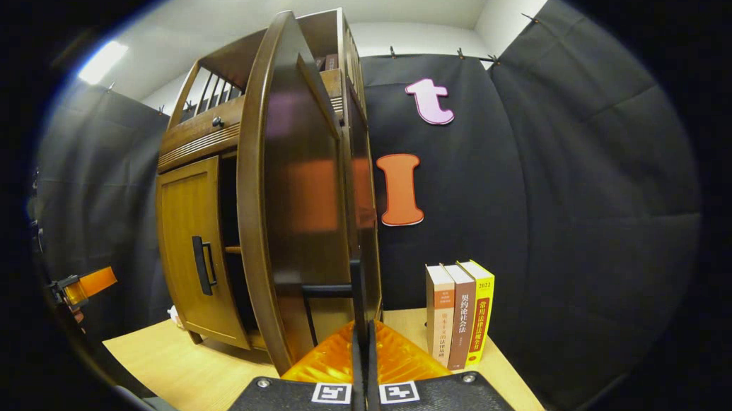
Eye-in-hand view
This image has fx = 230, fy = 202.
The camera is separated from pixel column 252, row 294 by 0.083 m.
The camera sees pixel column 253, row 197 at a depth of 0.084 m.
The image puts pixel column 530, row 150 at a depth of 0.810 m.
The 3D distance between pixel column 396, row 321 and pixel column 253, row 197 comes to 0.868 m.
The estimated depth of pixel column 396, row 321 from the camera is 0.765 m.
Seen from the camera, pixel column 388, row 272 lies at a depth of 0.912 m.
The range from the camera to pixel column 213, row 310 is 0.420 m.
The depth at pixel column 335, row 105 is 0.393 m.
